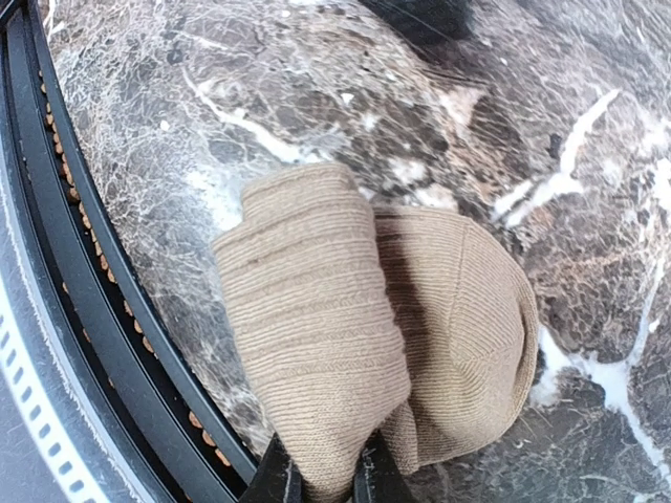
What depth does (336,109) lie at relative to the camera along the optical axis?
110 millimetres

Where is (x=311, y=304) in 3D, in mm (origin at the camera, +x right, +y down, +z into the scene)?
(-3, 10, 71)

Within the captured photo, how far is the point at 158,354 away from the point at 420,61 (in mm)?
137

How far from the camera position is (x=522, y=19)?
3.83 inches

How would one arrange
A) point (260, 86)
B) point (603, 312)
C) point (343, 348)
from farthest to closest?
point (260, 86)
point (603, 312)
point (343, 348)

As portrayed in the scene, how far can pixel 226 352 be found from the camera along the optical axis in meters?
0.113

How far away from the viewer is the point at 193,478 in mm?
113

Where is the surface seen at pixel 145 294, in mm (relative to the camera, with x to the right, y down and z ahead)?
(-67, 16, 121)

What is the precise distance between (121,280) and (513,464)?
15.4cm

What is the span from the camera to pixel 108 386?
0.124 meters

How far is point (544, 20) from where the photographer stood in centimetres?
9.5

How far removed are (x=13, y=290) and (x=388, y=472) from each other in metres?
0.192

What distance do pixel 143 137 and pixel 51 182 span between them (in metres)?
0.063

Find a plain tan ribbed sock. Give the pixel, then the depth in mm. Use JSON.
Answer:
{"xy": [356, 314], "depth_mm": 69}

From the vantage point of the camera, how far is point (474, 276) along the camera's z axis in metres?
0.086

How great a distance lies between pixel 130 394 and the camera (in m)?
0.121

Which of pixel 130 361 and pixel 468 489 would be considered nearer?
pixel 468 489

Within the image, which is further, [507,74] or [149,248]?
[149,248]
